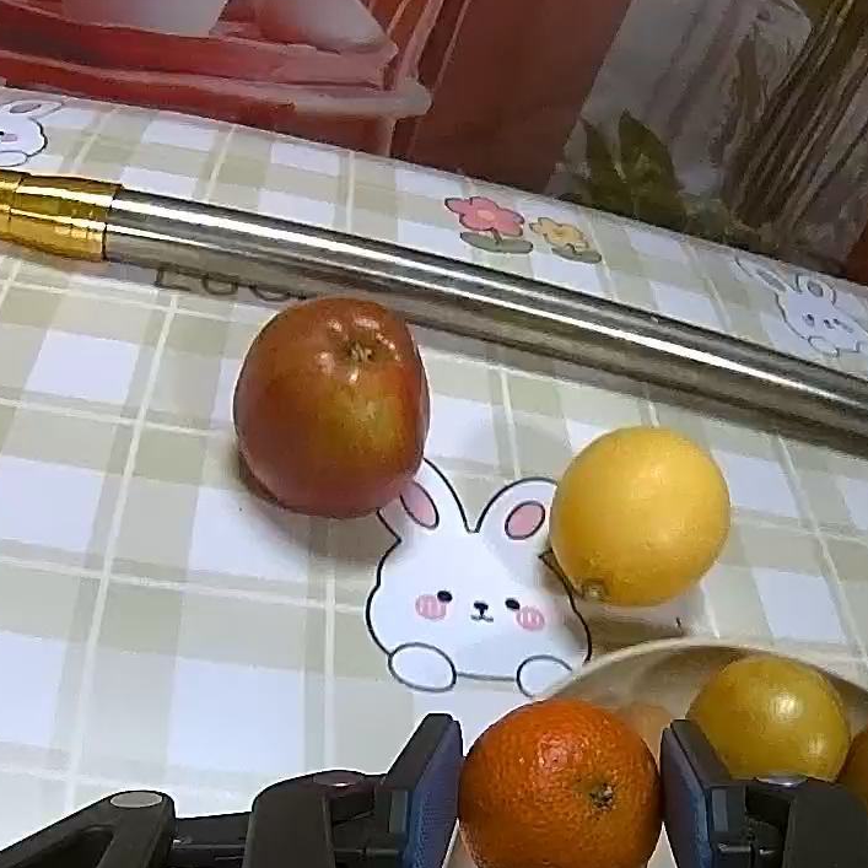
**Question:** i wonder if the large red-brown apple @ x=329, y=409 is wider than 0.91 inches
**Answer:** yes

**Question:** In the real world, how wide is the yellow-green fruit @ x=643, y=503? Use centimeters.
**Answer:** 5.4 centimeters

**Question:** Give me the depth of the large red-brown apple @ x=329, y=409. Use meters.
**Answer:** 0.246 meters

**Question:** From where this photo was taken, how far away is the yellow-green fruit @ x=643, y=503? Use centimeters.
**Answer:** 27.0 centimeters

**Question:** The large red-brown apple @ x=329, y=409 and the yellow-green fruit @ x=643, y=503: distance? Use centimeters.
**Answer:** 9.4 centimeters

